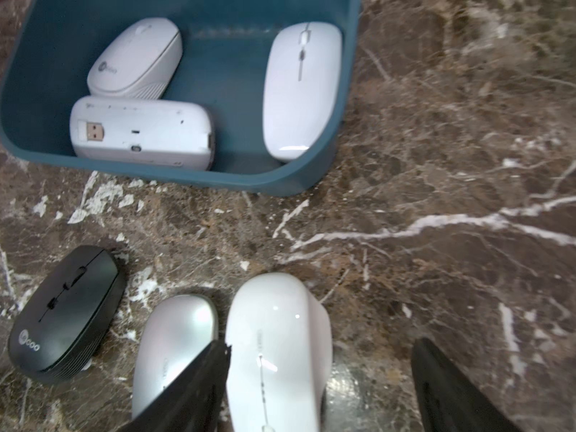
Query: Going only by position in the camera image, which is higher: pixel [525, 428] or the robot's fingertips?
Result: the robot's fingertips
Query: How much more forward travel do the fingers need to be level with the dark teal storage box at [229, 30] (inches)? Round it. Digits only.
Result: 8
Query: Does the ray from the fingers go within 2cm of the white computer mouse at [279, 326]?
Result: no
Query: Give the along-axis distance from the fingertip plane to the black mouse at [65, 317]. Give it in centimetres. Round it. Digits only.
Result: 6
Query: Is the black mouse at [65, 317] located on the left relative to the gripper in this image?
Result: yes
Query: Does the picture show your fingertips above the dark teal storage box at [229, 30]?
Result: no
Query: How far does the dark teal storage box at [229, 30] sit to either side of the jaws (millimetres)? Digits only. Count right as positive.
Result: -83
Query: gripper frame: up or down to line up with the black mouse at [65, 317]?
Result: down
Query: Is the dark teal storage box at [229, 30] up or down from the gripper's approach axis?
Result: up
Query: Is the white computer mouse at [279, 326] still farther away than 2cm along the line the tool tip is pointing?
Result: yes
